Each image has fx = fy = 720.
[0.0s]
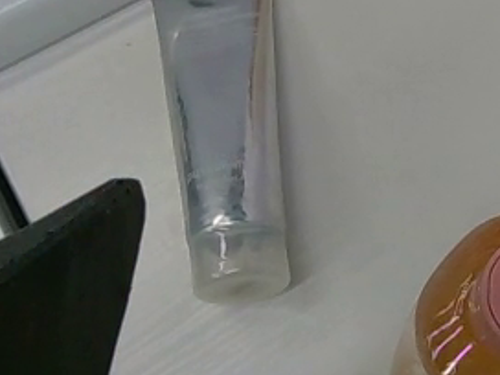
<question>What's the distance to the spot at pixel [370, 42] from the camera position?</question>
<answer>Roughly 41.5 cm</answer>
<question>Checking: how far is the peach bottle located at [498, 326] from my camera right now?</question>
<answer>Roughly 16.8 cm</answer>
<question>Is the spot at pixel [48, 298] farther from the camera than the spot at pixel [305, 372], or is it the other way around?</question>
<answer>The spot at pixel [305, 372]</answer>
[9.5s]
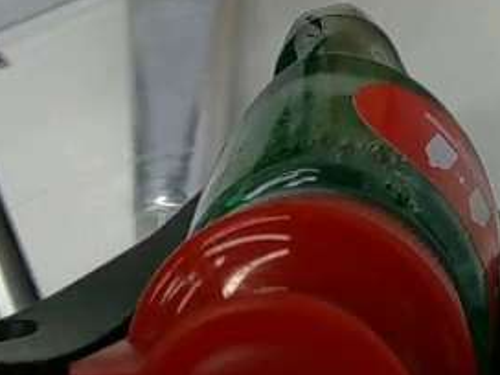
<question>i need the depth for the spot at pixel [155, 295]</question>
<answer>Roughly 7.6 cm</answer>
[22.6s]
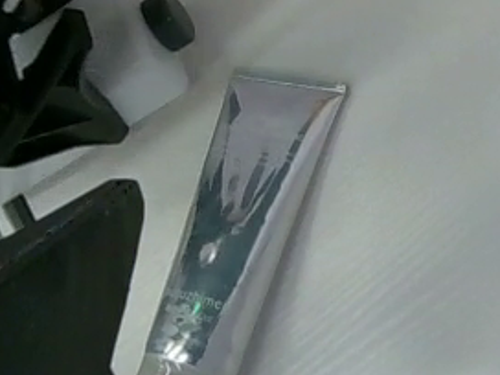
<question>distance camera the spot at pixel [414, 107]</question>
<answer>Roughly 40.1 cm</answer>
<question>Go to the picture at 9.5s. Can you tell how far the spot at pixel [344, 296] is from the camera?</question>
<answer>Roughly 7.0 cm</answer>
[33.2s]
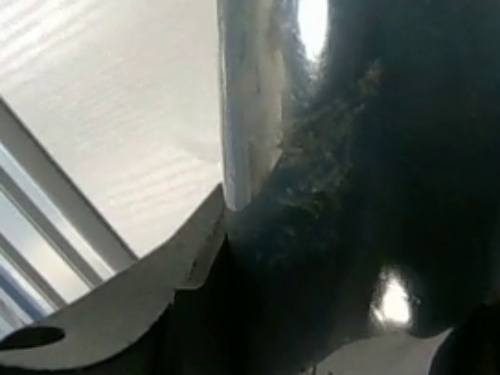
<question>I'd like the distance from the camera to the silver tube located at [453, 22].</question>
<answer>Roughly 6.7 cm</answer>
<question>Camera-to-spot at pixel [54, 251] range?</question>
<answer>Roughly 31.3 cm</answer>
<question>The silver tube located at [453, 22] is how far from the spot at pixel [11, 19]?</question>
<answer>Roughly 20.1 cm</answer>
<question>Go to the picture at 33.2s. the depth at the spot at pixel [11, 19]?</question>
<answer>Roughly 23.9 cm</answer>
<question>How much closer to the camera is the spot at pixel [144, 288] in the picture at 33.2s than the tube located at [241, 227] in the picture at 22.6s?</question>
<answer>30.0 cm</answer>
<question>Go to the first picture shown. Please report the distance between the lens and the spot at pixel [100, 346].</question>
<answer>Roughly 13.6 cm</answer>
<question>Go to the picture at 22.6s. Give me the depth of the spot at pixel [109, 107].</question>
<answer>Roughly 41.2 cm</answer>
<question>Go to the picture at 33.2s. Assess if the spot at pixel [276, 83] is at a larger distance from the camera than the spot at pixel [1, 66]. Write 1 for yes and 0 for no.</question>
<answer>0</answer>
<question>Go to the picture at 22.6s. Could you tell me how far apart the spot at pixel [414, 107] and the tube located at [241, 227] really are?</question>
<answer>Roughly 11.7 cm</answer>
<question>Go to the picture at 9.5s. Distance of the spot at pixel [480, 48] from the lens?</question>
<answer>Roughly 43.0 cm</answer>
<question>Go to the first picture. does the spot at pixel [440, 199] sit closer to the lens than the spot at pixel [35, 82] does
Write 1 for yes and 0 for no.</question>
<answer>1</answer>
